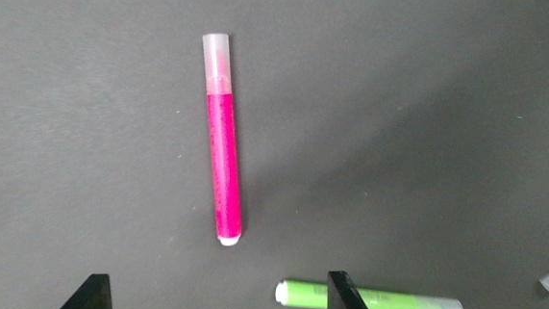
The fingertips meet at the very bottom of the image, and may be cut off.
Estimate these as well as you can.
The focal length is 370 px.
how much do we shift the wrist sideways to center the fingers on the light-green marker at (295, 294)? right 4.5 cm
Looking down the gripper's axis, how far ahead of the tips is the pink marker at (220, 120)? 7.4 cm
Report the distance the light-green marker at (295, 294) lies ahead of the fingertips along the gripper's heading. 8.8 cm
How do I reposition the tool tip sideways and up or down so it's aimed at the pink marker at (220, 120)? left 0.4 cm / up 7.8 cm
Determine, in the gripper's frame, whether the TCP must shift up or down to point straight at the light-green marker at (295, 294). down
